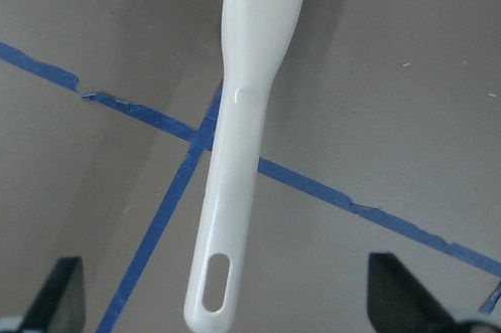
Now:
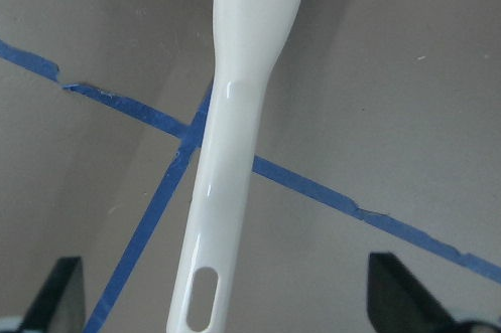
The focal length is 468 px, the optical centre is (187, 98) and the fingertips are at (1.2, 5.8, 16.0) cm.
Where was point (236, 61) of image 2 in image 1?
[243, 69]
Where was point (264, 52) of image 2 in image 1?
[267, 61]
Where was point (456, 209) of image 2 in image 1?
[441, 202]
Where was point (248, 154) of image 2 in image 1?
[254, 153]
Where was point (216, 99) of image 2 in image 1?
[225, 103]
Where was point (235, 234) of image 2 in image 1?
[241, 228]
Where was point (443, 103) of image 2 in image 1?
[426, 105]
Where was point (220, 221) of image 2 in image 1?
[228, 215]
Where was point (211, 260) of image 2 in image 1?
[223, 247]
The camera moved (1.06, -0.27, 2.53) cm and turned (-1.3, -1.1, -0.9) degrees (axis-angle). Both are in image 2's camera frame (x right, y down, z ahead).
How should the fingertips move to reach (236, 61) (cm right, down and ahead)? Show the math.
In image 1: (243, 69)
Lens distortion: small
Corrected for the turn = (243, 69) rotated by (1.3, 1.1, 0.9) degrees = (253, 59)
Disparity in x = 253 − 236 = 17 px
Pixels from centre = 253 − 187 = 66 px
Depth = (focal length × move right − pixels from centre × move ahead) / disparity = (468 × 1.06 − 66 × 2.53) / 17 = (496.08 − 166.98) / 17 = 329.1 / 17 = 19.4 cm
Right of the camera = (x − centre x) × depth / focal length = (236 − 187) × 19.4 / 468 = 2.0 cm
Down from the camera = (y − centre y) × depth / focal length = (61 − 98) × 19.4 / 468 = -1.5 cm
Offset = (right, down, depth) − fingertips = (2.0, -1.5, 19.4) − (1.2, 5.8, 16.0) = (0.8, -7.3, 3.4) cm
Is that point where the fingertips would close? no
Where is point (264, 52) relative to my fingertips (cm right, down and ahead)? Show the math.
In image 1: (267, 61)
Lens distortion: small
Corrected for the turn = (267, 61) rotated by (1.3, 1.1, 0.9) degrees = (277, 51)
Disparity in x = 277 − 264 = 13 px
Pixels from centre = 277 − 187 = 90 px
Depth = (focal length × move right − pixels from centre × move ahead) / disparity = (468 × 1.06 − 90 × 2.53) / 13 = (496.08 − 227.7) / 13 = 268.38 / 13 = 20.6 cm
Right of the camera = (x − centre x) × depth / focal length = (264 − 187) × 20.6 / 468 = 3.4 cm
Down from the camera = (y − centre y) × depth / focal length = (52 − 98) × 20.6 / 468 = -2.0 cm
Offset = (right, down, depth) − fingertips = (3.4, -2.0, 20.6) − (1.2, 5.8, 16.0) = (2.2, -7.8, 4.6) cm
Is that point where the fingertips would close? no
